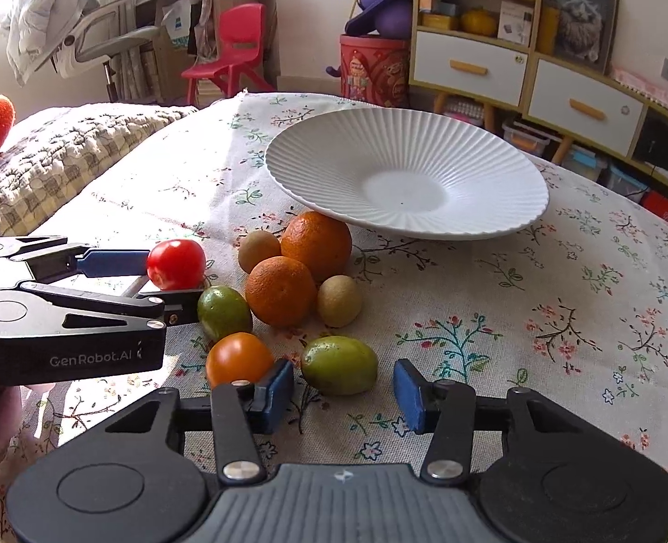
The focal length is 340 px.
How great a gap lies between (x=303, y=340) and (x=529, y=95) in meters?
1.063

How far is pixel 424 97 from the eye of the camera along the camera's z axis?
1160mm

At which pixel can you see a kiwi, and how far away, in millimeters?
[259, 250], 196 millimeters

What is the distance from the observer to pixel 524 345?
16.6 cm

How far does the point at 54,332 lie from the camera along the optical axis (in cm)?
8.3

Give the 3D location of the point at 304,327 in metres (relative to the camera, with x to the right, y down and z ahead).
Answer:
(-0.015, 0.030, 0.180)

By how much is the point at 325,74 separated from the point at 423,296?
1558 millimetres

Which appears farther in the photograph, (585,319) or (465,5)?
(465,5)

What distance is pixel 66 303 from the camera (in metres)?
0.108

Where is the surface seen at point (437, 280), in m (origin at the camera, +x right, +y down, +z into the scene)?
(0.062, 0.005, 0.200)

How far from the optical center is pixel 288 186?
0.659 feet

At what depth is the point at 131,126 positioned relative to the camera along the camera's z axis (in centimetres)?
35.9

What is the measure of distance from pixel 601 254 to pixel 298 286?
0.250 meters

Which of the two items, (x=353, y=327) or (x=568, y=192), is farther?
(x=568, y=192)

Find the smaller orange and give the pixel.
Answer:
[281,291]

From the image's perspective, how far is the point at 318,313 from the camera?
0.185m

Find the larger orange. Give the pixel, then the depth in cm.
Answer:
(316, 245), 18.5 cm

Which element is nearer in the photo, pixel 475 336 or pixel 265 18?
pixel 475 336

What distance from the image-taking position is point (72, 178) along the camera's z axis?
0.998ft

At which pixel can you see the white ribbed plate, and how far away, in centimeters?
[408, 178], 27.7 centimeters

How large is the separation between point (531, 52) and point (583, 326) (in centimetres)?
98.4
